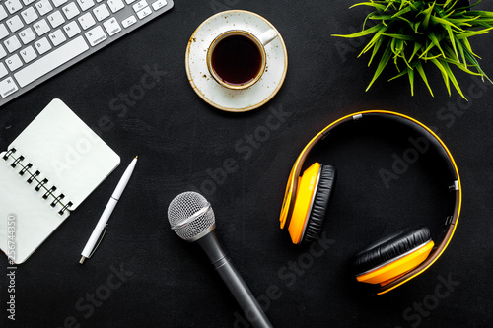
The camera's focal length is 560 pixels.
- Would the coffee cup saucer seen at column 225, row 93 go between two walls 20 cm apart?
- Yes
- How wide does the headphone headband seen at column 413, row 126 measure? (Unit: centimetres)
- 18.6 cm
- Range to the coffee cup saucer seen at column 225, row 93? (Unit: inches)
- 25.2 in
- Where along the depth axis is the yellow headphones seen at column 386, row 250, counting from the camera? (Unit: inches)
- 24.0 in
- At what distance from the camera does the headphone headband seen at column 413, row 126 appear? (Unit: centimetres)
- 61.2 cm
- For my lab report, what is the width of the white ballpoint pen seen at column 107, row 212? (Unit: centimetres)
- 1.0 cm
